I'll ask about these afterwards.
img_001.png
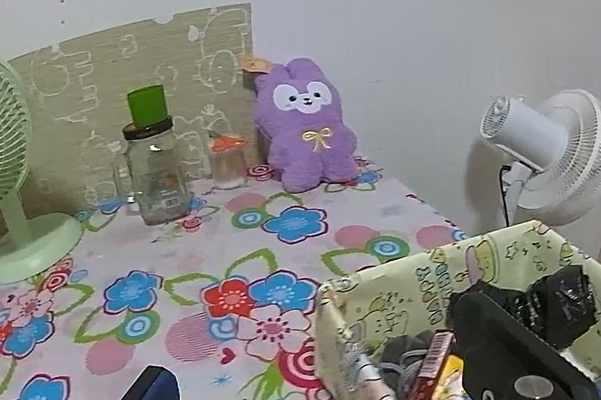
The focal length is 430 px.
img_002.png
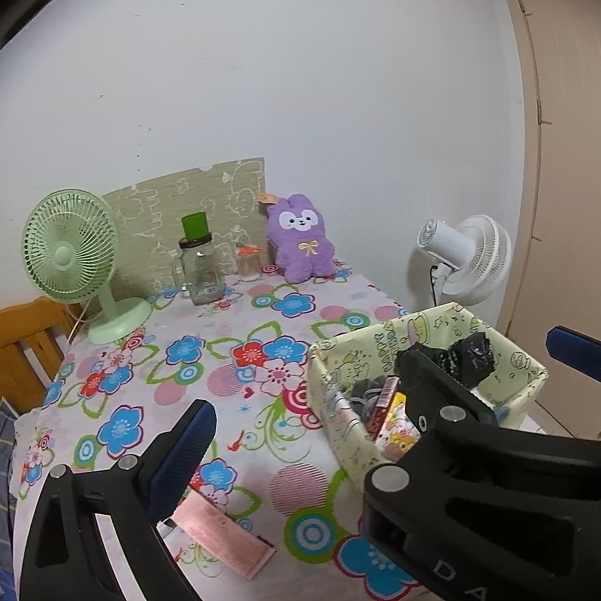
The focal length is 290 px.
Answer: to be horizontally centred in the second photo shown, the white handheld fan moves left.
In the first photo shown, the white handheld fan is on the right.
